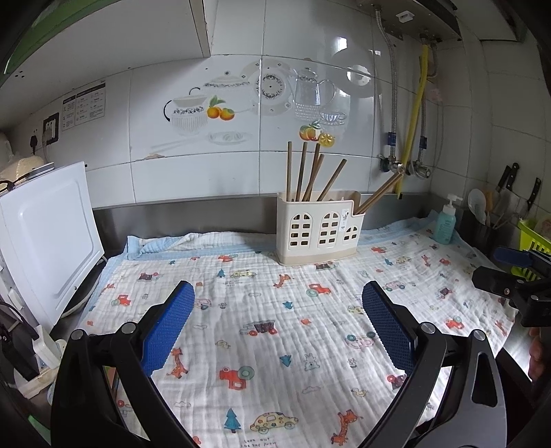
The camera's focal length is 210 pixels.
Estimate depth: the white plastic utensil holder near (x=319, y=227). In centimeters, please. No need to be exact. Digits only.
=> 42
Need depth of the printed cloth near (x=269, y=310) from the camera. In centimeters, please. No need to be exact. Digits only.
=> 32
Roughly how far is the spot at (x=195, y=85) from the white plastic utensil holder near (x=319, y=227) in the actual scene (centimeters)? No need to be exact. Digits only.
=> 43
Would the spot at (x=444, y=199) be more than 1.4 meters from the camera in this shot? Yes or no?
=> no
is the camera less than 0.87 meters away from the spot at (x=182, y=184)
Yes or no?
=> yes
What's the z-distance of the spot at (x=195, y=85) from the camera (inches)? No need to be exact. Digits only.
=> 15
